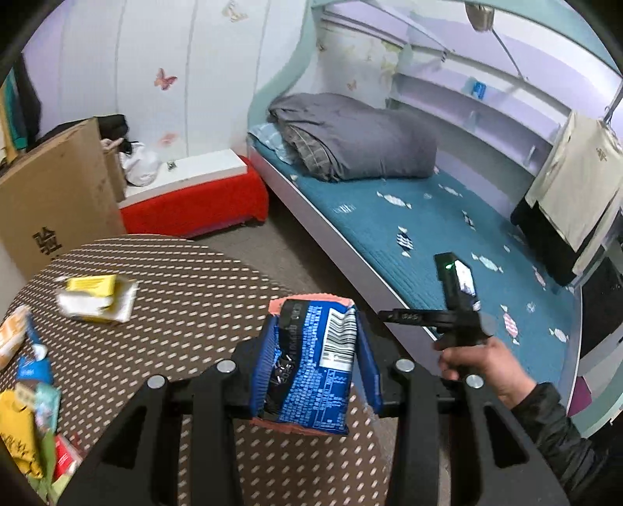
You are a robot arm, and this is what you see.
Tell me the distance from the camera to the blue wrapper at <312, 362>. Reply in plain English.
About 0.098 m.
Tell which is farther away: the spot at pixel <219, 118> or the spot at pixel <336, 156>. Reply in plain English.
I think the spot at pixel <219, 118>.
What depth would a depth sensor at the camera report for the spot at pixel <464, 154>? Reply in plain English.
1.296 m.
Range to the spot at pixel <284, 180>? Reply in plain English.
Somewhere near 1.074 m.
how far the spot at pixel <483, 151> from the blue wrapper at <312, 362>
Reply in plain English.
Roughly 1.723 m.
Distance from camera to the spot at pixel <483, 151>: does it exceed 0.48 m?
Yes.
